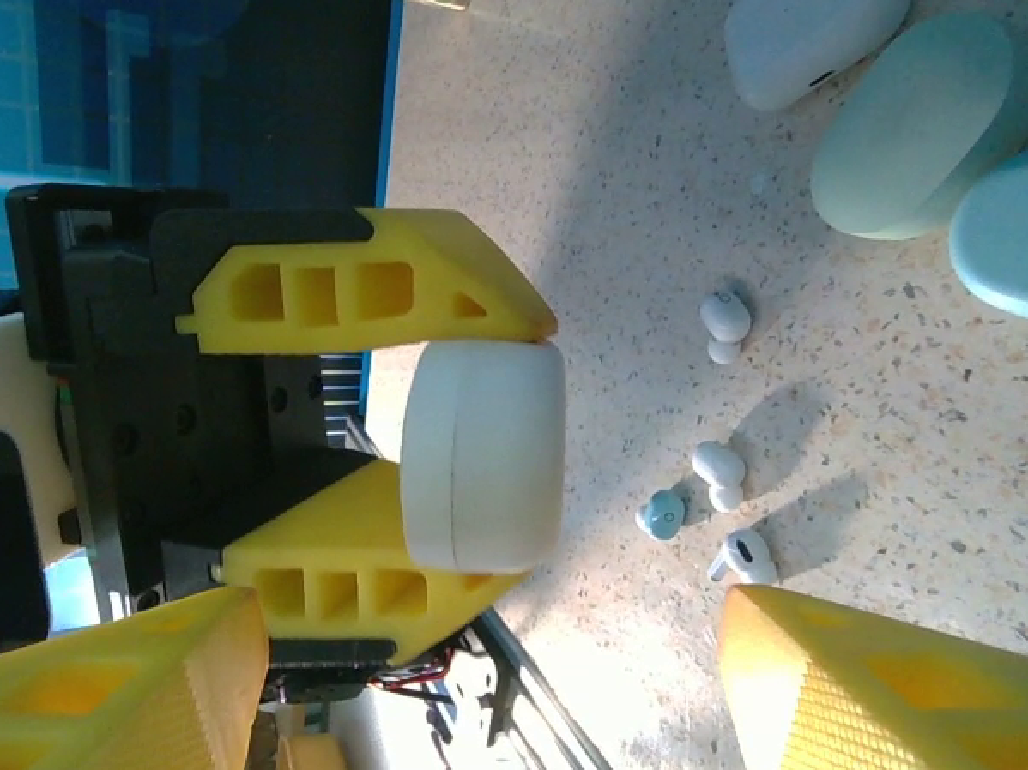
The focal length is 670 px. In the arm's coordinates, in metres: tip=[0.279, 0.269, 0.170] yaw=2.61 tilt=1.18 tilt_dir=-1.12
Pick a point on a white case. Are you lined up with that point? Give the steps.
White case: pixel (479, 450)
Going straight down, the gripper lands: right of the image
Error right in the image ≈ -0.008 m
Error up in the image ≈ 0.023 m
Image right, in the arm's axes = (cos(yaw), sin(yaw)) = (cos(2.61), sin(2.61)) = (-0.862, 0.507)
Image up, in the arm's axes = (-sin(yaw), cos(yaw)) = (-0.507, -0.862)
Move = error right × image right + error up × image up = -0.008 × (-0.862, 0.507) + 0.023 × (-0.507, -0.862) = (-0.005, -0.024) m
Goal = tip + move = (0.279, 0.269) + (-0.005, -0.024) = (0.274, 0.245) m
Distance to move = √((-0.005)² + (-0.024)²) = 0.025 m
Lined up (within 0.02 m)? 0.025 ≥ 0.02, so no
